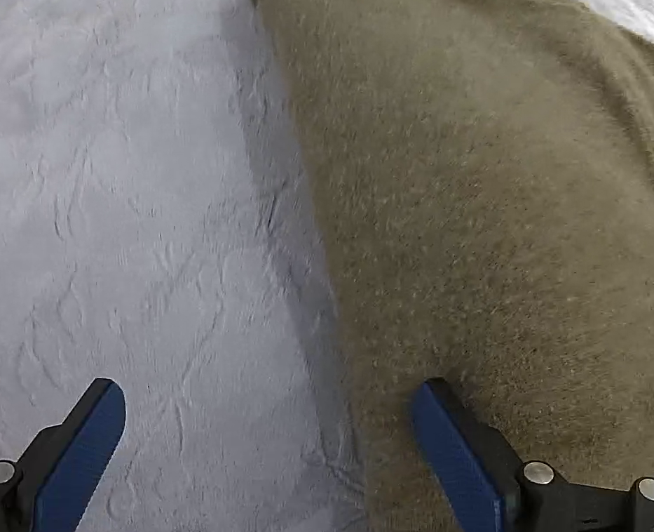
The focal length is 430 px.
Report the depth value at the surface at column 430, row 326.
The distance from the camera to the surface at column 430, row 326 is 0.122 metres.
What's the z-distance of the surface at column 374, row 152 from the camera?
The image puts the surface at column 374, row 152 at a depth of 0.137 metres.
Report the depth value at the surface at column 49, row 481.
Looking through the camera, the surface at column 49, row 481 is about 0.063 metres away.
